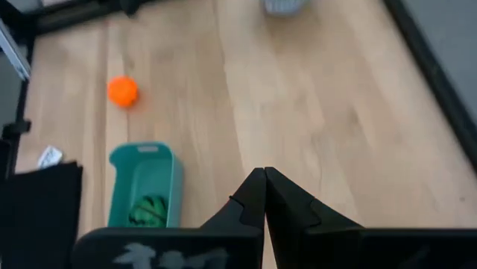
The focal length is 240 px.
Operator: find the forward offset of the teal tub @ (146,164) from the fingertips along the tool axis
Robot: 257mm
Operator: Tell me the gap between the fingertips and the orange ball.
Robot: 385mm
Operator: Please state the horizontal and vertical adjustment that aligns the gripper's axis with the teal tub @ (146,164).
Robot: 164mm to the left, 127mm down
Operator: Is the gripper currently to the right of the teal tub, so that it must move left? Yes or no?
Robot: Yes
